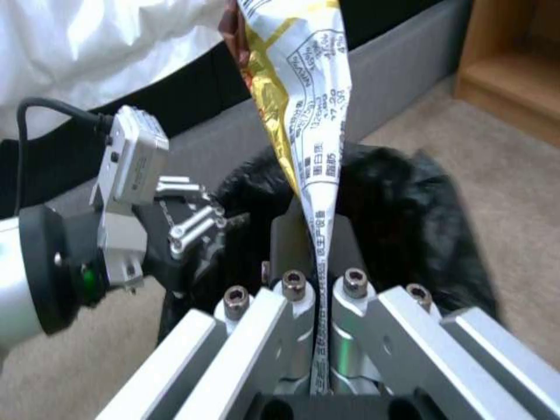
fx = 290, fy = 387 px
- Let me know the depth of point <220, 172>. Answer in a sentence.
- The range from the camera to point <220, 172> is 64.0 cm.
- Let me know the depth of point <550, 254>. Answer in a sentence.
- The range from the camera to point <550, 254> is 53.4 cm.
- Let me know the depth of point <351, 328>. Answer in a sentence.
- The range from the camera to point <351, 328> is 8.9 cm.
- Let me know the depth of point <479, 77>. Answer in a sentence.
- The range from the camera to point <479, 77> is 79.6 cm.
